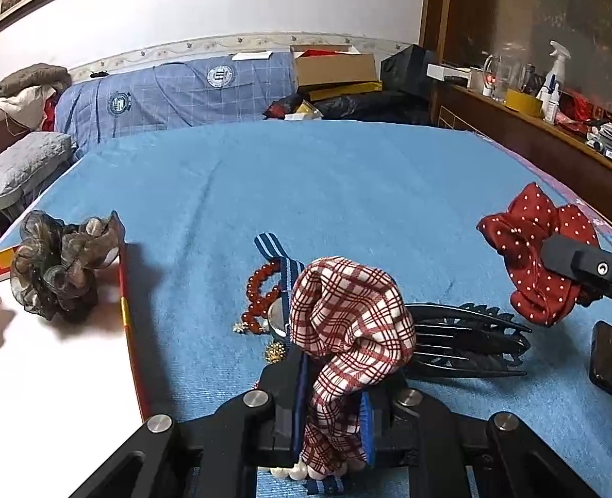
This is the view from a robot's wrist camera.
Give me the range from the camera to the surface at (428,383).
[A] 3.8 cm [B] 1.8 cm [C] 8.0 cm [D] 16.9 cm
[D]
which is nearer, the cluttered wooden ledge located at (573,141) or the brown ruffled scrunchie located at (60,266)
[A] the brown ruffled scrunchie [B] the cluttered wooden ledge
[A]
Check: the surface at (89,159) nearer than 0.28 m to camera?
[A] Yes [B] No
[B]
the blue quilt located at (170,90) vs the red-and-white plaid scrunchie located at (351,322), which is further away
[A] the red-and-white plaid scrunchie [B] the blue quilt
[B]
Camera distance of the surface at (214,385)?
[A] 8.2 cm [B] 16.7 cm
[B]
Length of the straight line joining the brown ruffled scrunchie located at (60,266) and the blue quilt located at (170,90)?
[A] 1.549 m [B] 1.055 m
[A]
